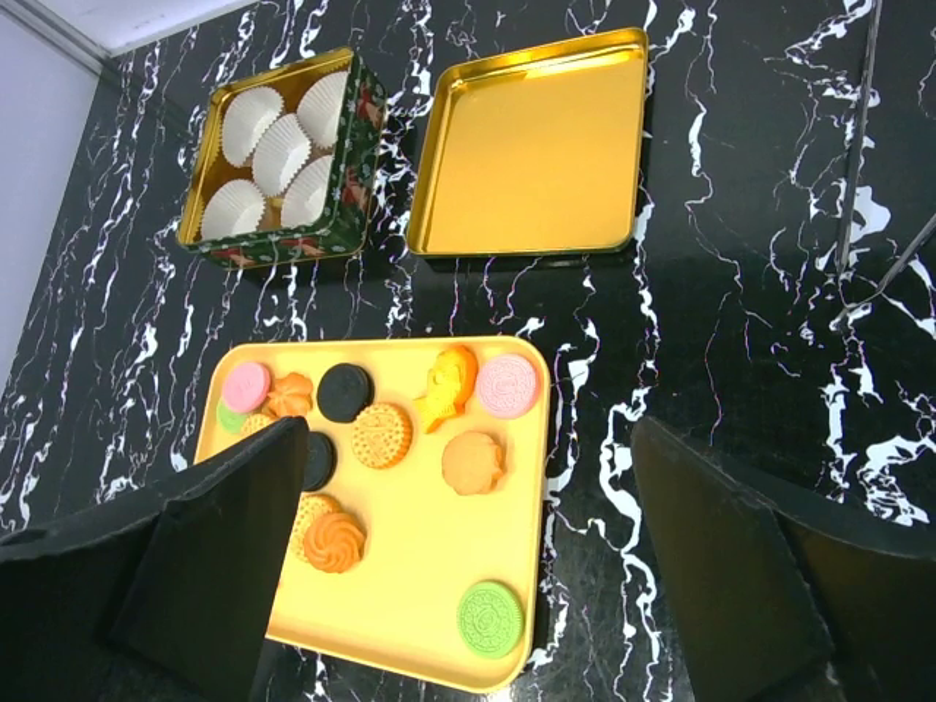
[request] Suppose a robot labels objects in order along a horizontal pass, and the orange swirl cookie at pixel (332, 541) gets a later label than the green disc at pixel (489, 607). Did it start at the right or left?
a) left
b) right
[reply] b
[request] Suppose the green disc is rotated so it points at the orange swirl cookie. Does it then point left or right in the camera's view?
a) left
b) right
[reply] a
